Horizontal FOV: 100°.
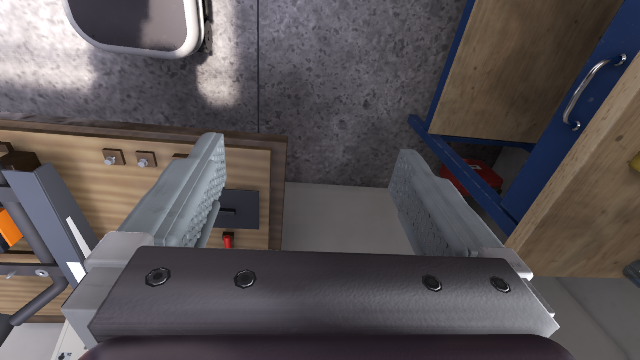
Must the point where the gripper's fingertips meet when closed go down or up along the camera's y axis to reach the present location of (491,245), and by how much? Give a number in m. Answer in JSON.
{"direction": "down", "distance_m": 0.032}

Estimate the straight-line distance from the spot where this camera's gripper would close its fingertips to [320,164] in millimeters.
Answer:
1352

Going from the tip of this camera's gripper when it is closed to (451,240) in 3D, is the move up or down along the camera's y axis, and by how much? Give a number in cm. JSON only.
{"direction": "down", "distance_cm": 3.1}

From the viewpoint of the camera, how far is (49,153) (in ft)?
1.593

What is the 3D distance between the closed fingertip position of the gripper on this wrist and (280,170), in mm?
408

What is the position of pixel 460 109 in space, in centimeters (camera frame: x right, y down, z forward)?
(57.7, -29.0, 111.5)

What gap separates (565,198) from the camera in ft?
1.766

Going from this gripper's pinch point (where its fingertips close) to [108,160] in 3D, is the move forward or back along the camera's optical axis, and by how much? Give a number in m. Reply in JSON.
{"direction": "forward", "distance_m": 0.321}

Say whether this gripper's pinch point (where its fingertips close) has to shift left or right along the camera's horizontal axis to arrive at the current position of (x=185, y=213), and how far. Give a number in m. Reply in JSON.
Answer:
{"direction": "left", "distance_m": 0.040}

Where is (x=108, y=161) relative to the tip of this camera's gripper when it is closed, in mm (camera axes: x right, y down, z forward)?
(-366, -23, 322)

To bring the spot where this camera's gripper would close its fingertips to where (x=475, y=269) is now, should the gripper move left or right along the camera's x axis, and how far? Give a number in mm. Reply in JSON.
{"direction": "right", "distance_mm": 44}

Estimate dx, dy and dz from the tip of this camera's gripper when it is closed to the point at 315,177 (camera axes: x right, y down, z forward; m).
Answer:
(-0.022, -0.005, 1.395)

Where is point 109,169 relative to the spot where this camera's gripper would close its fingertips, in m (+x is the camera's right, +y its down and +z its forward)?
(-0.392, -0.010, 0.357)

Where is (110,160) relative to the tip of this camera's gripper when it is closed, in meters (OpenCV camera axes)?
(-0.363, -0.025, 0.323)

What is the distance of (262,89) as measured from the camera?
125.9cm

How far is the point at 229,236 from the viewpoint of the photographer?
0.597 m

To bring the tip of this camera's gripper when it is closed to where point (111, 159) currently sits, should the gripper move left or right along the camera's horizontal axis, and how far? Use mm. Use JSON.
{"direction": "left", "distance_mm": 364}
